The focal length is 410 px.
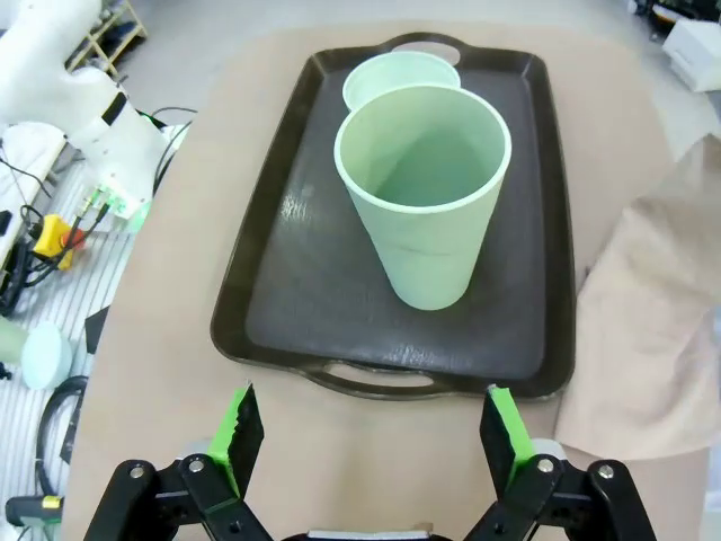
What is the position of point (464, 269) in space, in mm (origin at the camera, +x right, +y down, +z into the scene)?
(63, -7, 256)

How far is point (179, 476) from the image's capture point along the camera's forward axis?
3.51 inches

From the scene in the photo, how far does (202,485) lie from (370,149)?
0.19 metres

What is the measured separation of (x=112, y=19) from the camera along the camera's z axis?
2107 mm

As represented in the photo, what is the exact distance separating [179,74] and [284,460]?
2506 millimetres

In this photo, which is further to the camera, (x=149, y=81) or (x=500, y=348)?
(x=149, y=81)

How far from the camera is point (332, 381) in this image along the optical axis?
1.016 feet

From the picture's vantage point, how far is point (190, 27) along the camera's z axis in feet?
7.70

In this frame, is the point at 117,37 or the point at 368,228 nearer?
the point at 368,228

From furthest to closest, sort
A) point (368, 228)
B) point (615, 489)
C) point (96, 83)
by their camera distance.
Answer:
point (96, 83) > point (368, 228) > point (615, 489)

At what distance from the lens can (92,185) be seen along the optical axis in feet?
1.89

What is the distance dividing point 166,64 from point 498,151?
2.76 m

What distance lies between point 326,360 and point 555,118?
31.0 centimetres

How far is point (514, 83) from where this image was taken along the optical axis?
407 millimetres

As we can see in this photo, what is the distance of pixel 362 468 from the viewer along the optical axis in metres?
0.28

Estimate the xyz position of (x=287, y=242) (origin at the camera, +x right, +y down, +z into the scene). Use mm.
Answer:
(-72, -34, 368)

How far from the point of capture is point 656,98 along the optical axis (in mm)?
1427
